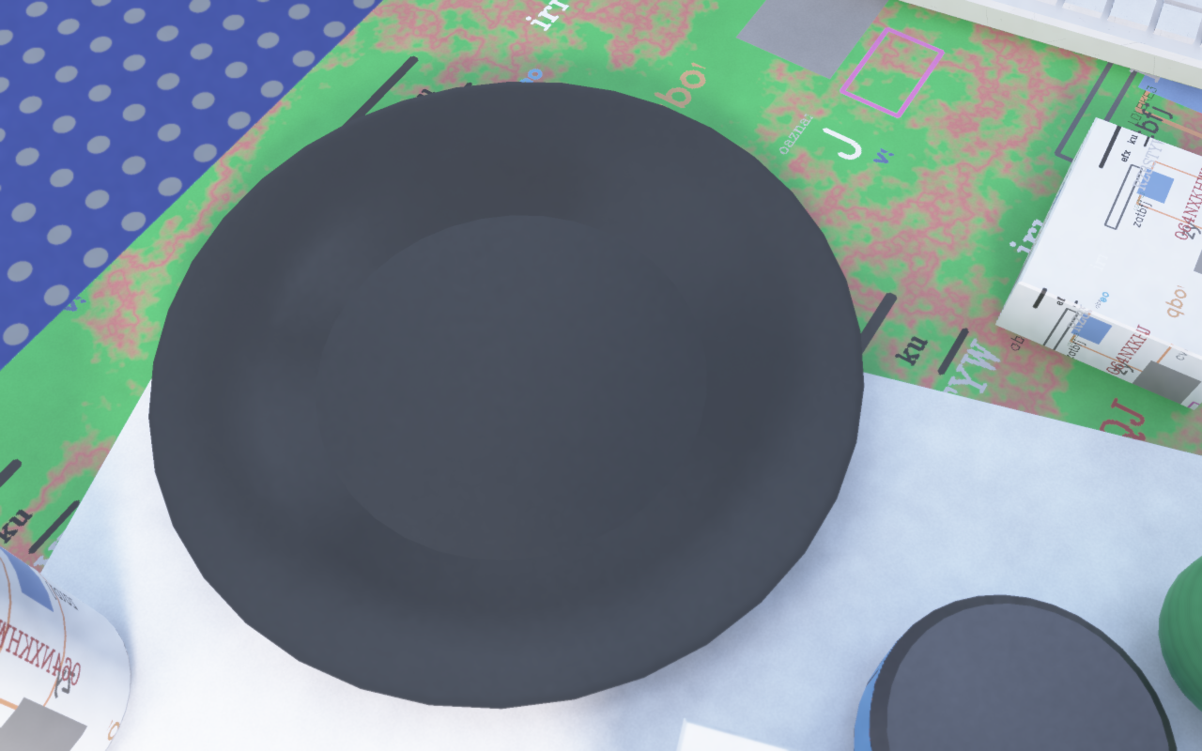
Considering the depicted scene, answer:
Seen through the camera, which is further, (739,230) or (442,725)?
(739,230)

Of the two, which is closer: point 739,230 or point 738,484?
point 738,484

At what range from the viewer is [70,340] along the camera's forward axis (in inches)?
16.57

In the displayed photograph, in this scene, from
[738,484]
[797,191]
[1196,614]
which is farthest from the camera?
[797,191]

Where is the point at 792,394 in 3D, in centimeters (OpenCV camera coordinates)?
(6.7, 0.7, 38.4)

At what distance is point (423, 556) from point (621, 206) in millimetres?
158

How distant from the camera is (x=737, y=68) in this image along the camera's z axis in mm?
477

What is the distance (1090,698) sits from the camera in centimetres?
31.1

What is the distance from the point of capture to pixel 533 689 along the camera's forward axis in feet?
1.082

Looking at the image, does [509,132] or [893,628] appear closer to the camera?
[893,628]

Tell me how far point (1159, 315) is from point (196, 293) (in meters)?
0.340

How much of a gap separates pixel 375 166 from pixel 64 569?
0.610 feet

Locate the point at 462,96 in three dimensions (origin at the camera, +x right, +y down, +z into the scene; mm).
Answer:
(-56, -113, 444)

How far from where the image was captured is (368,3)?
1.381 meters

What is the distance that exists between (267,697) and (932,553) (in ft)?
0.732

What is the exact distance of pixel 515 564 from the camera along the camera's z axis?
36.7 cm

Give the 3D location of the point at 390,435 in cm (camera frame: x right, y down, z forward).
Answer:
(-7.5, 2.1, 39.3)

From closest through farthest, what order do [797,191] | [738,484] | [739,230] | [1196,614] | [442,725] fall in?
[1196,614] < [442,725] < [738,484] < [739,230] < [797,191]

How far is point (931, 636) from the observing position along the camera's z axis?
32.1 cm

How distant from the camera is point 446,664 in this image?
0.338 metres

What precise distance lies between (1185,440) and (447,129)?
0.979ft

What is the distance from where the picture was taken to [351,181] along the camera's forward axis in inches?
17.06

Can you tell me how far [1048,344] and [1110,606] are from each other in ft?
0.321
